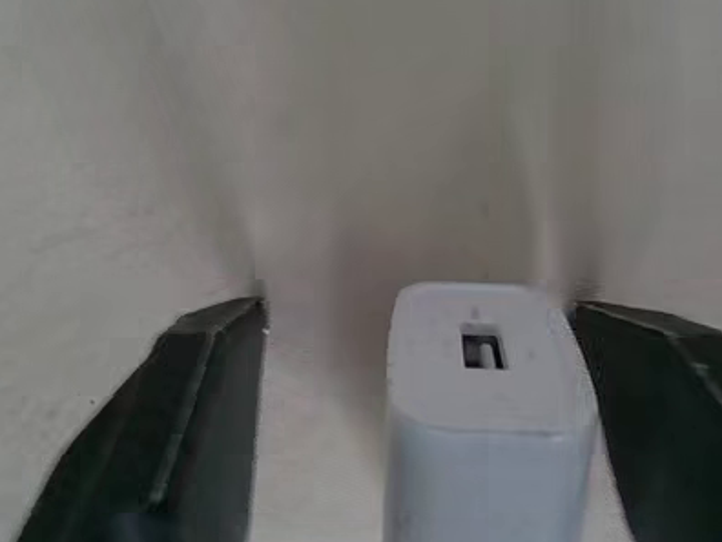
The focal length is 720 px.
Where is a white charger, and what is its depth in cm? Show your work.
Position in the image: (491, 396)
Edges: (389, 472), (586, 478)
Span in pixels = √((586 - 389)² + (478 - 472)²) = 197 px
Actual span ≈ 2.1 cm
Distance = focal length · actual span / span in pixels = 720 · 2.1 / 197 = 7.7 cm
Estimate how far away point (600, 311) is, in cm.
9.4
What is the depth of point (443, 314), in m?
0.09
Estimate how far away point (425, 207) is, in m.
0.10
